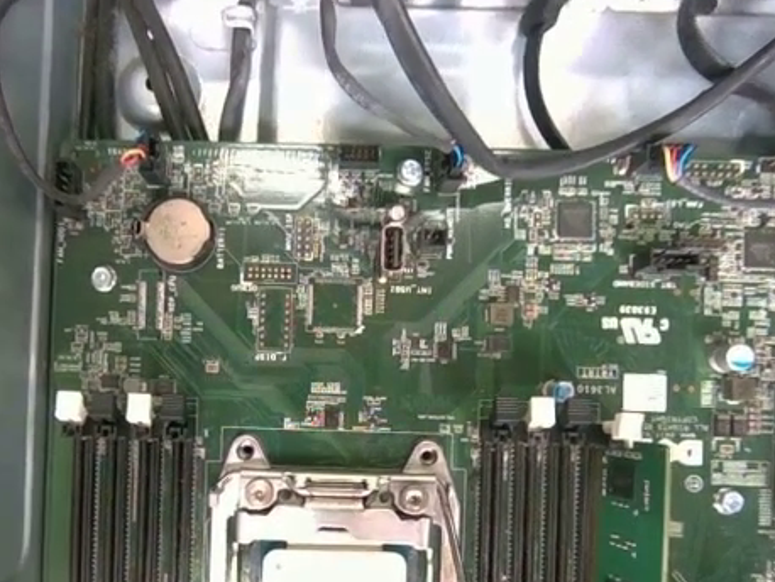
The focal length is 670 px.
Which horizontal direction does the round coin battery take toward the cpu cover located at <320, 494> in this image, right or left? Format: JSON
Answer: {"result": "right"}
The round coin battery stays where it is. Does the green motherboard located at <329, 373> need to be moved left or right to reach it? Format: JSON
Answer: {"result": "left"}
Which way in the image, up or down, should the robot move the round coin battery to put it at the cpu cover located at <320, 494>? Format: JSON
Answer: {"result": "down"}
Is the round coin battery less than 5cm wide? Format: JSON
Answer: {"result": true}
